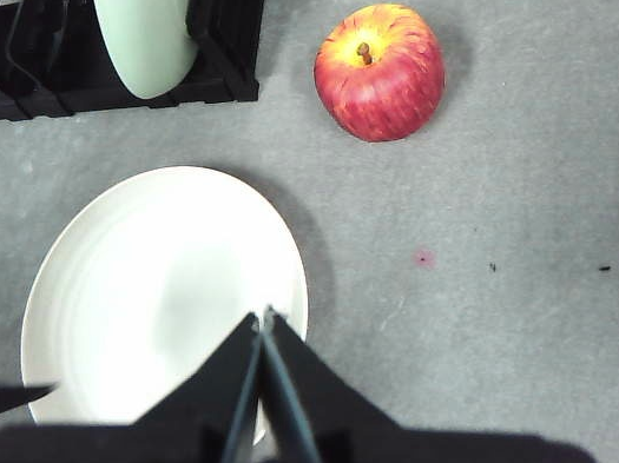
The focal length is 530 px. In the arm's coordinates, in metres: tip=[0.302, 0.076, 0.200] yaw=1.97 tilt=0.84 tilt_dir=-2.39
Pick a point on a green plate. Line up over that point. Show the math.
Green plate: pixel (140, 11)
Where the gripper would land: (385, 392)
Error right in the picture ≈ -0.088 m
Error up in the picture ≈ 0.175 m
Picture right, in the arm's axes = (cos(yaw), sin(yaw)) = (cos(1.97), sin(1.97)) = (-0.389, 0.921)
Picture up, in the arm's axes = (-sin(yaw), cos(yaw)) = (-0.921, -0.389)
Move = error right × picture right + error up × picture up = -0.088 × (-0.389, 0.921) + 0.175 × (-0.921, -0.389) = (-0.127, -0.149) m
New position = tip + move = (0.302, 0.076) + (-0.127, -0.149) = (0.175, -0.073) m
Length of the move = √((-0.127)² + (-0.149)²) = 0.196 m
Lined up to begin with (within 0.02 m)? 0.196 ≥ 0.02, so no
